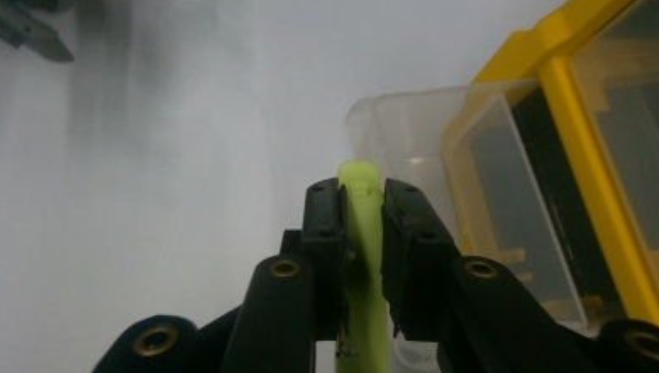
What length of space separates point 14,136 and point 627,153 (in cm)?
35.0

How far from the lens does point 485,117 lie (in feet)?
0.650

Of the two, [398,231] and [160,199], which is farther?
[160,199]

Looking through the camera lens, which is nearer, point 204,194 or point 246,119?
point 204,194

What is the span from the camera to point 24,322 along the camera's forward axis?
0.214 meters

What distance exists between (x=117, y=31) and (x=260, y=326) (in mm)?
312

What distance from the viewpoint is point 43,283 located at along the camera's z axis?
0.222 meters

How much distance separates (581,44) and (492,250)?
0.395 feet

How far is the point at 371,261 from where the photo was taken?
0.288 ft

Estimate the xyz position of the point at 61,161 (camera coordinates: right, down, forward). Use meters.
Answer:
(-0.183, -0.017, 0.248)

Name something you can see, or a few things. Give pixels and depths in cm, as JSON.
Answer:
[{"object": "light green stick", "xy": [361, 268], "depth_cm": 8.7}]

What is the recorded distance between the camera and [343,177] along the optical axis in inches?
3.58

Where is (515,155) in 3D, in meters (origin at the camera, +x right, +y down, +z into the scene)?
(0.090, -0.015, 0.179)

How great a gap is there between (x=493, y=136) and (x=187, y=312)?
0.206 meters

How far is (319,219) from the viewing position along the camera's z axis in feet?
0.263

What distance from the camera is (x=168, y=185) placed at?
250 mm

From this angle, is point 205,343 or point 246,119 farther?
point 246,119

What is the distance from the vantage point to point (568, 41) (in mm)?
157
